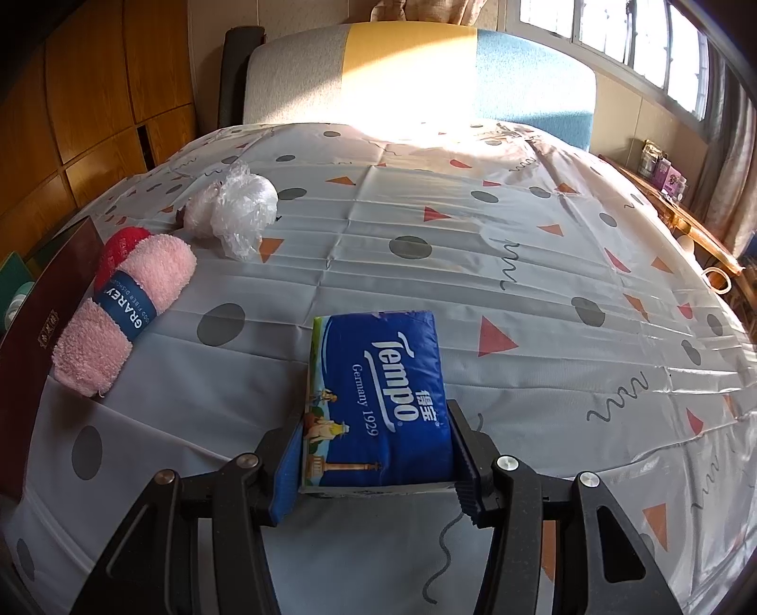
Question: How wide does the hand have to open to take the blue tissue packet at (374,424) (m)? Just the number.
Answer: 0.050

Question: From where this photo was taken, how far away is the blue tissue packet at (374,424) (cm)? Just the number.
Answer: 9.5

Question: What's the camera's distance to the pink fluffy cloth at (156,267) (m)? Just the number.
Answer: 0.137

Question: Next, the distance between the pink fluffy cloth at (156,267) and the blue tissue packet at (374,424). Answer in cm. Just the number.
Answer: 15.6

